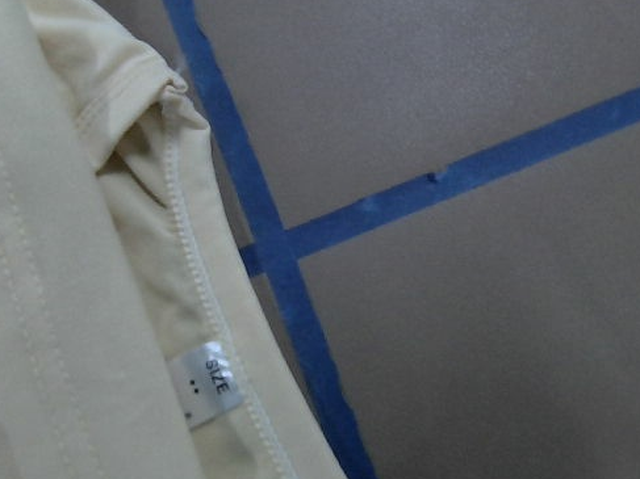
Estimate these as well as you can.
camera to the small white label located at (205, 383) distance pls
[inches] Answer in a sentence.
The camera is separated from the small white label located at (205, 383) by 6.9 inches.
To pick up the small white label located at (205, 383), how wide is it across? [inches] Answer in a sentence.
Side to side, the width of the small white label located at (205, 383) is about 0.7 inches.
